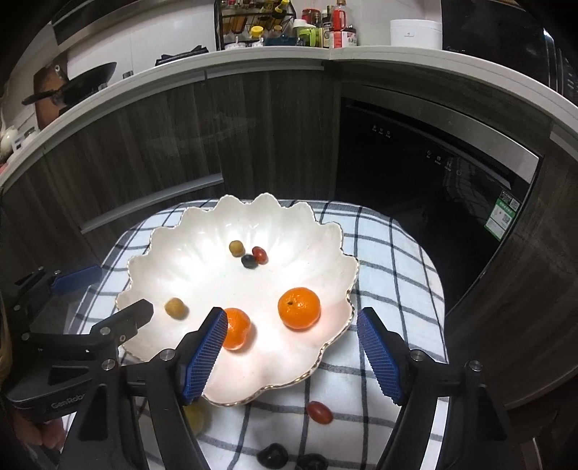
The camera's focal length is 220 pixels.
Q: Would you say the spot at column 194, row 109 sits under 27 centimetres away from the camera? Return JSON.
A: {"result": false}
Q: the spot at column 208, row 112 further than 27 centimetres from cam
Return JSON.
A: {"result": true}
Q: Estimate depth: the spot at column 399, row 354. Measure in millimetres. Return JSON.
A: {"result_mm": 76}
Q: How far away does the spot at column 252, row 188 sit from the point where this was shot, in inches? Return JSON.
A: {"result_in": 29.2}
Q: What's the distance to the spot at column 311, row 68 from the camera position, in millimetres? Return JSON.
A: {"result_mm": 511}
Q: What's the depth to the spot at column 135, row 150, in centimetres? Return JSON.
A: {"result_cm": 48.4}
